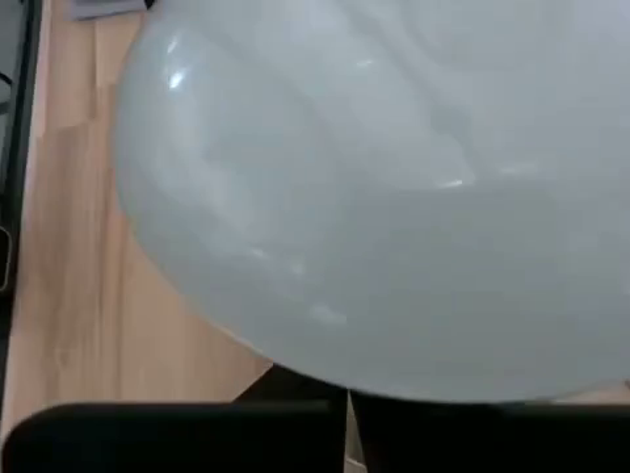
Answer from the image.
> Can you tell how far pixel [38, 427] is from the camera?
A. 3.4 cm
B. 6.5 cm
A.
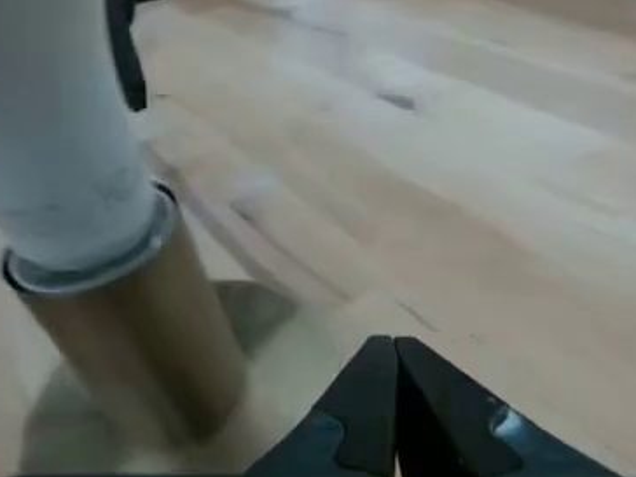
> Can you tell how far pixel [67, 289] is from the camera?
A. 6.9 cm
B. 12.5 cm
B.
